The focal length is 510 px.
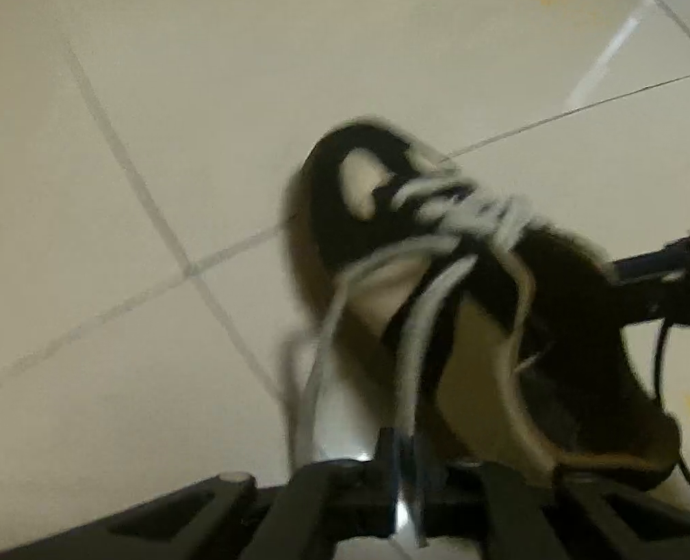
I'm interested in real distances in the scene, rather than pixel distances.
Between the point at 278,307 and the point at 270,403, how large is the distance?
0.049 meters

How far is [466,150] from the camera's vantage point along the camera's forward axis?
14.13 inches

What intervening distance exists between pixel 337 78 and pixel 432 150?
0.301 ft

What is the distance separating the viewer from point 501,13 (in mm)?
525

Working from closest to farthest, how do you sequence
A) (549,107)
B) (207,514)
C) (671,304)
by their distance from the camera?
(207,514), (671,304), (549,107)

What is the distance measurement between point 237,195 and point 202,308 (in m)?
0.073

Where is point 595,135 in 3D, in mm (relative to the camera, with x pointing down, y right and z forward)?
(-143, 235, 436)

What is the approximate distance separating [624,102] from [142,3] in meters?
0.514

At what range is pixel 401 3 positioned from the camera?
0.463 m

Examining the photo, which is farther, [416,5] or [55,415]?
[416,5]

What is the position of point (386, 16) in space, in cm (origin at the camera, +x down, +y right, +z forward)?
(-24.9, 3.3, 43.7)

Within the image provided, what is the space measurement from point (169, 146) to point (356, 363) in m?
0.169

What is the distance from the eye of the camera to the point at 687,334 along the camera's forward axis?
333 mm

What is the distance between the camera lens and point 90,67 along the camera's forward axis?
307 millimetres

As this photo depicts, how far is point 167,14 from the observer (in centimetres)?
35.8

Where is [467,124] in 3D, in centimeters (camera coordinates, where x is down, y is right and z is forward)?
(-12.1, 9.2, 37.7)

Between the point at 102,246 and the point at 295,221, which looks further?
the point at 295,221

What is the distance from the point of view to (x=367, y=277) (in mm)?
234

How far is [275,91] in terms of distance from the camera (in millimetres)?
337

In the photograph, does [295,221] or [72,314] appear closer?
[72,314]

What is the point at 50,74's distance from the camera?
29.5 cm

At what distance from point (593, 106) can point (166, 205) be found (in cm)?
43.2

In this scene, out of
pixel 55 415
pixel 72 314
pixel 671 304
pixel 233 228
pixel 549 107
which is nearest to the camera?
pixel 671 304
